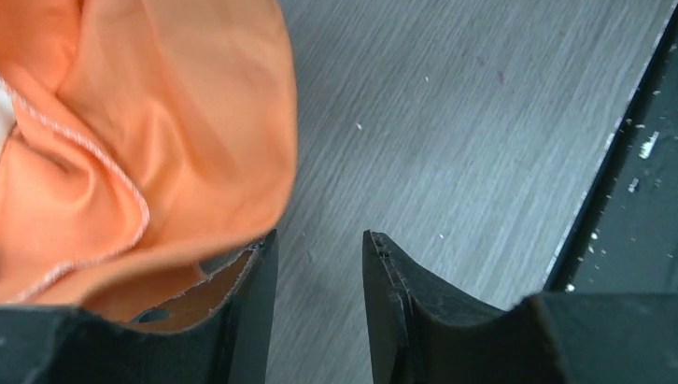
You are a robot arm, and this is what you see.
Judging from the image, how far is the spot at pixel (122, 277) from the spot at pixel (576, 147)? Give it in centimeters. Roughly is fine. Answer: I get 23 centimeters.
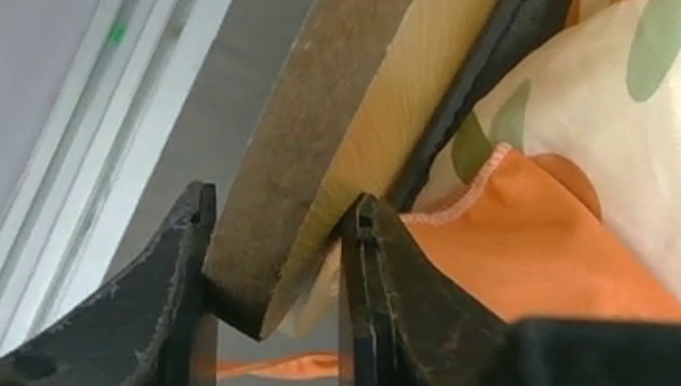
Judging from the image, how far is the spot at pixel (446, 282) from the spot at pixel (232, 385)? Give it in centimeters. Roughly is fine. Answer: I get 26 centimeters.
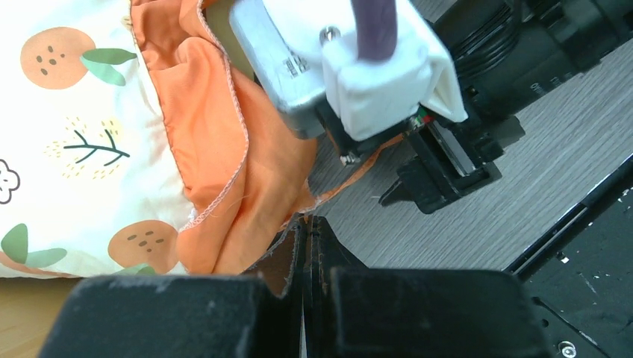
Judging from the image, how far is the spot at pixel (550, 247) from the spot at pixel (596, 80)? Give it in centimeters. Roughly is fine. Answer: I get 12 centimeters.
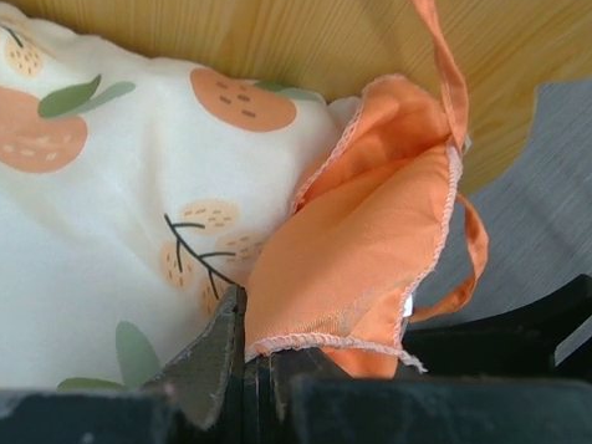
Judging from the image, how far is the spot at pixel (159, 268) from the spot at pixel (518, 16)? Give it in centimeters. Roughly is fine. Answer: I get 13 centimeters.
